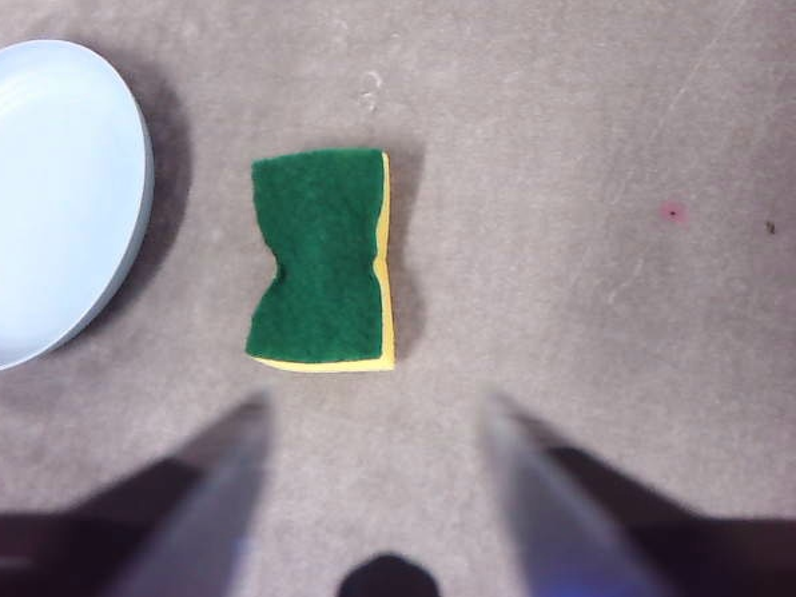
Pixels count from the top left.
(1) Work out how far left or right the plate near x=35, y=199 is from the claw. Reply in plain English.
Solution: The left/right gap between the gripper fingers and the plate near x=35, y=199 measures 21.1 cm to the left.
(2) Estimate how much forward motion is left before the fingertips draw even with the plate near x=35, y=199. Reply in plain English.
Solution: The remaining forward travel before the fingers are even with the plate near x=35, y=199 is 25.1 cm.
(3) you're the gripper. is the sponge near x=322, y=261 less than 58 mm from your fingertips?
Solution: No.
